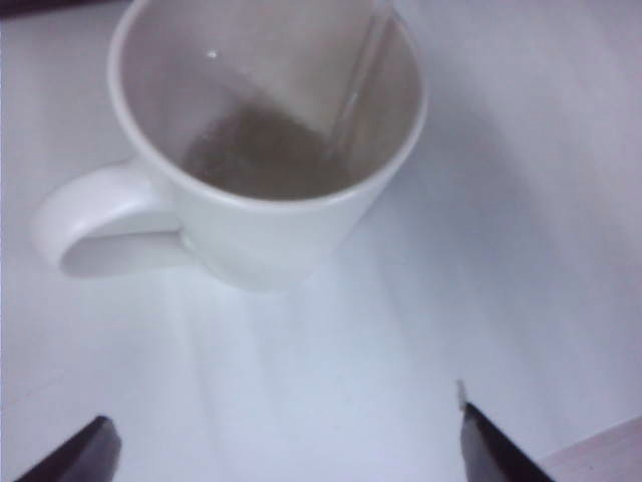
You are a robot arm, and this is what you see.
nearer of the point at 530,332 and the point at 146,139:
the point at 146,139
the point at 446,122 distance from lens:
0.280 meters
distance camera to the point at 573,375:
0.241 meters
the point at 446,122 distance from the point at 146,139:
0.208 meters
